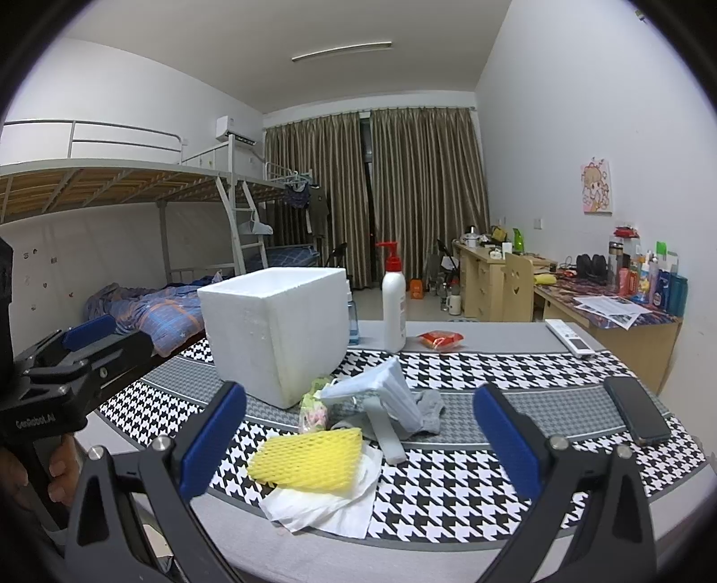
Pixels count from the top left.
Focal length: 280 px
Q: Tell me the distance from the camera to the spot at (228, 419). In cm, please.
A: 8.9 cm
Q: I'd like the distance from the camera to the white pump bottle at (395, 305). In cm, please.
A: 47.7 cm
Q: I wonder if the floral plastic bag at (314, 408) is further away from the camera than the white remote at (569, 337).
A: no
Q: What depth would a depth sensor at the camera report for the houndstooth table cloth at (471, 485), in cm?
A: 20.8 cm
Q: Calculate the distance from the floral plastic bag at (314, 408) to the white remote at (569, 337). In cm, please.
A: 51.6 cm
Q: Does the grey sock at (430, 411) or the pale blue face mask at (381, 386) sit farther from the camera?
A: the grey sock
